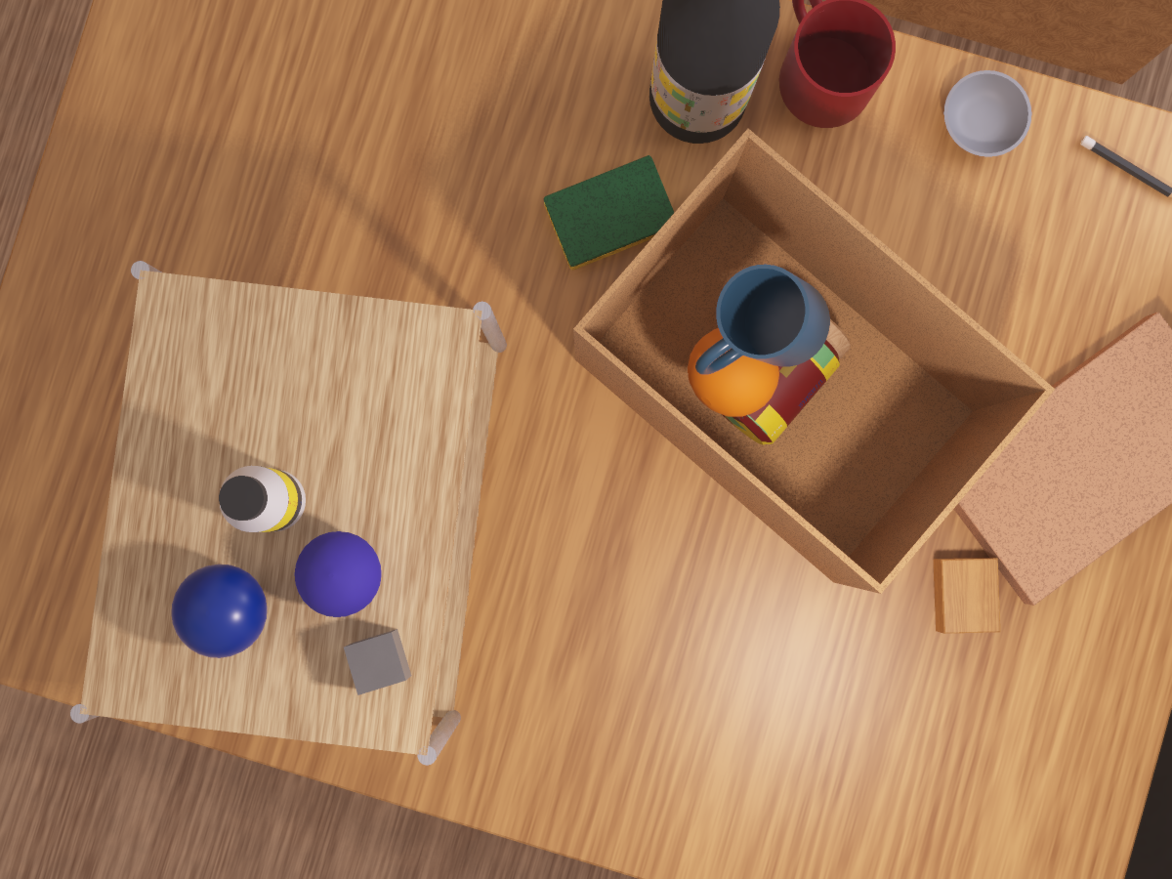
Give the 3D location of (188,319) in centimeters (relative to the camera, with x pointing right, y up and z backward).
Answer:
(-29.5, 8.9, -114.6)

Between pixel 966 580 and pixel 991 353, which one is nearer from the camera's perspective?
pixel 991 353

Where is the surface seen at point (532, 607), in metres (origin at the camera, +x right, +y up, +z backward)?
(-0.047, -0.148, -1.354)

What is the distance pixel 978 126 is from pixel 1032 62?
0.900 m

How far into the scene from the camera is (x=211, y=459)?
1.141 meters

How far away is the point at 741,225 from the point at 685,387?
0.503 feet

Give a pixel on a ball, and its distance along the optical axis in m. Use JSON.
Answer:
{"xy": [338, 574], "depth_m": 1.075}

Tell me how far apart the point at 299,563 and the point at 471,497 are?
0.285 meters

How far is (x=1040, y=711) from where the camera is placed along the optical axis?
1.349 m

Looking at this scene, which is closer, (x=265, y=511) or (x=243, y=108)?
(x=265, y=511)

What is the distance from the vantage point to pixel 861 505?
135.6cm

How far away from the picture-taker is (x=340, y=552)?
1.081 meters

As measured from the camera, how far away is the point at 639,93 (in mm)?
1379

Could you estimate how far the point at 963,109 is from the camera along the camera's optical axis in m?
1.374

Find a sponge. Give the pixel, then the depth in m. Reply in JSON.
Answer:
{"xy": [608, 212], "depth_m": 1.348}

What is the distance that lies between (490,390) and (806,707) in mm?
393

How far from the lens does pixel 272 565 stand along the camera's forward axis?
113.6 centimetres

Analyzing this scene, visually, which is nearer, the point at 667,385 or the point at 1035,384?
the point at 1035,384

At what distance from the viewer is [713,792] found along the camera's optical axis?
134.6cm
